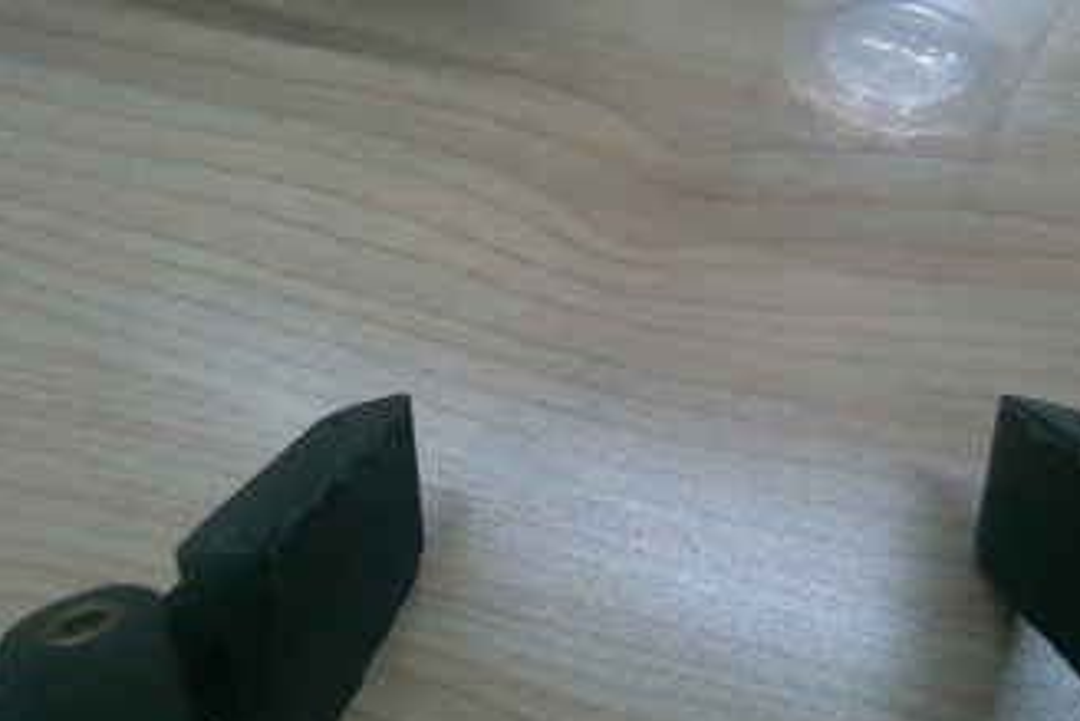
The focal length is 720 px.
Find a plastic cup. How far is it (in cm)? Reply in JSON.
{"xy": [907, 67], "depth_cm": 15.0}
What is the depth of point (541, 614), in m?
0.098
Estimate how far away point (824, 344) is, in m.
0.119
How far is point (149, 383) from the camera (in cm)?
11.6
